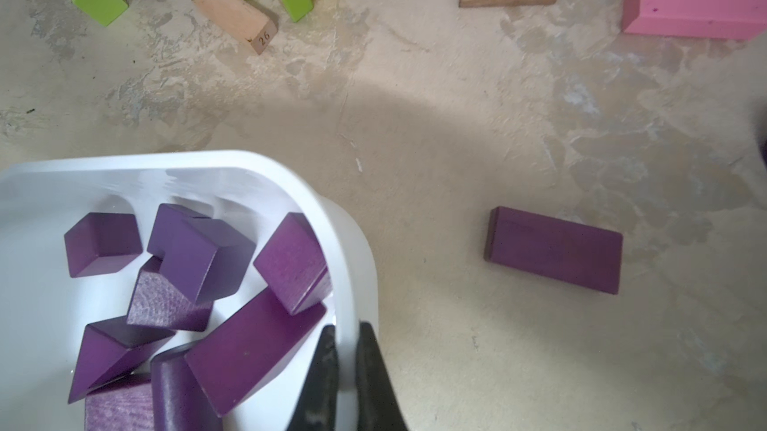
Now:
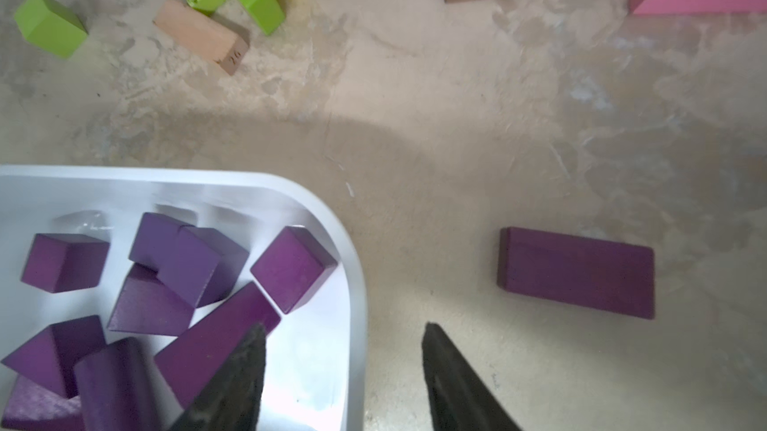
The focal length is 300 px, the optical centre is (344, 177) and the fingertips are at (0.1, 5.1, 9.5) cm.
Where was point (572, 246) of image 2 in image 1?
[553, 227]
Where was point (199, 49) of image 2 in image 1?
[231, 28]
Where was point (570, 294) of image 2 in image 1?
[547, 268]
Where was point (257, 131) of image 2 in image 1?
[279, 106]
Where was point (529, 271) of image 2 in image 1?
[513, 246]
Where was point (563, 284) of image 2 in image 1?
[541, 259]
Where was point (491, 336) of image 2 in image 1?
[474, 303]
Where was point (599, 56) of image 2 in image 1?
[592, 66]
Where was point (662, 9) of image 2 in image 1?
[650, 30]
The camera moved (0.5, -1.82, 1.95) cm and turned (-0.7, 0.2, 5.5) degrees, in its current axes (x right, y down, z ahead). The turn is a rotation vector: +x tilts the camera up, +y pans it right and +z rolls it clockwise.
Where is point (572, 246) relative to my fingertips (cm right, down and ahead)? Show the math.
Same point in image 1: (553, 227)
Lens distortion: small
Corrected for the turn = (553, 227) rotated by (0.7, -0.2, -5.5) degrees = (555, 203)
Shift in y = 203 - 246 = -43 px
Pixels from centre = 203 - 177 = 26 px
Depth = (focal length * move down - pixels from centre * move ahead) / shift = (300 * (-1.82) - 26 * 1.95) / (-43) = (-546 - 50.7) / (-43) = -596.7 / (-43) = 13.9 cm
Right of the camera ~ 10.6 cm
Down from the camera ~ 3.0 cm
From the fingertips = (right, down, depth) - fingertips = (10.6, 3.0, 13.9) - (0.1, 5.1, 9.5) = (10.5, -2.1, 4.4) cm
Between the fingers? no
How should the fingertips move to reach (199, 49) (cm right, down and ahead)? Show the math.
Same point in image 1: (231, 28)
Lens distortion: small, but non-square pixels can throw off triangulation
Depth ~ 21.1 cm
Right of the camera ~ -10.3 cm
Down from the camera ~ -8.4 cm
From the fingertips = (right, down, depth) - fingertips = (-10.3, -8.4, 21.1) - (0.1, 5.1, 9.5) = (-10.4, -13.5, 11.6) cm
Between the fingers? no
